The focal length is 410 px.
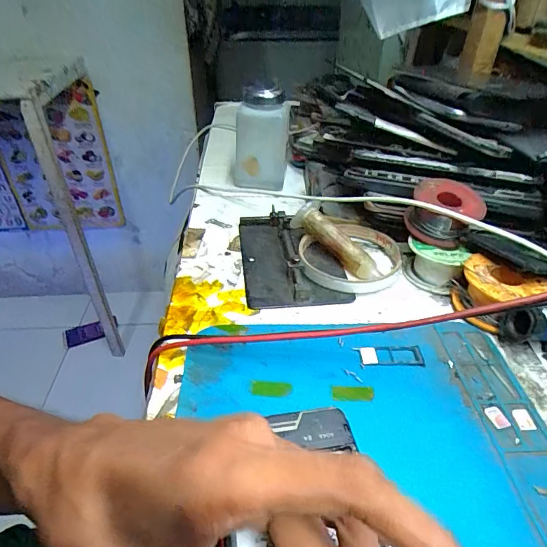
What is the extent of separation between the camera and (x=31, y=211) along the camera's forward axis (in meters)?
1.51

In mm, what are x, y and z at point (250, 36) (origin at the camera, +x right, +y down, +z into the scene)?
(-97, -1014, 1735)

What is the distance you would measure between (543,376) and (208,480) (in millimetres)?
227

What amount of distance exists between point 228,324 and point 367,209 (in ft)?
0.52

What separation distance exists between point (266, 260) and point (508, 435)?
200 mm

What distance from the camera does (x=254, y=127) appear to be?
41.3 cm

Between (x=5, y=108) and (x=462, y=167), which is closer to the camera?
(x=462, y=167)

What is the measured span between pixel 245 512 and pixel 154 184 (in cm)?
149.1

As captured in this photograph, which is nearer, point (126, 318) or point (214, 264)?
point (214, 264)

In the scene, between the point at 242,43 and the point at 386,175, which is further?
the point at 242,43

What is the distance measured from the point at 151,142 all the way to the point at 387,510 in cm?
152.6

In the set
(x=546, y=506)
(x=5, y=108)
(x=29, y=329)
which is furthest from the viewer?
(x=29, y=329)

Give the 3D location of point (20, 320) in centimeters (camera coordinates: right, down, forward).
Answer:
(-102.7, 18.9, 165.0)

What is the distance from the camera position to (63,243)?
1572 mm

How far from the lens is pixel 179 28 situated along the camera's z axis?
1359mm

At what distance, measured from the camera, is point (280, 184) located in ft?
1.48

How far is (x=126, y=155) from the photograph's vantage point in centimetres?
147.6

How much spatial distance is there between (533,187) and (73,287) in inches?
66.87

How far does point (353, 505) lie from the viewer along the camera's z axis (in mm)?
107

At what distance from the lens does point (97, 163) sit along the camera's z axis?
56.82 inches

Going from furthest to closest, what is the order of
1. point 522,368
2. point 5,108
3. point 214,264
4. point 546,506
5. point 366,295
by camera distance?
point 5,108 → point 214,264 → point 366,295 → point 522,368 → point 546,506

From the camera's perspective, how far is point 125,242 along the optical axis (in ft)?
5.31

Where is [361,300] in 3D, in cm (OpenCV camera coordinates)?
(6.5, 2.0, 30.0)
